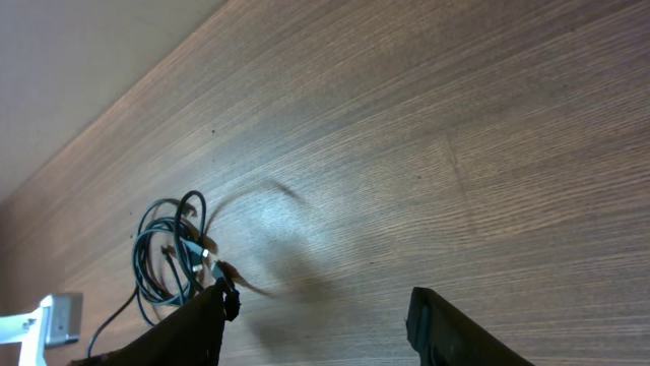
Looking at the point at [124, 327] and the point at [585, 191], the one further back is the point at [124, 327].
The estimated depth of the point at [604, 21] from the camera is 245 millimeters.
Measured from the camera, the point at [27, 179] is 751 millimeters away.
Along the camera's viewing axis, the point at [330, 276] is 357 millimeters out.
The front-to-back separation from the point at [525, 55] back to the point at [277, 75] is 128 millimeters.
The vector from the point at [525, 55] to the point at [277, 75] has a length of 257 millimeters.
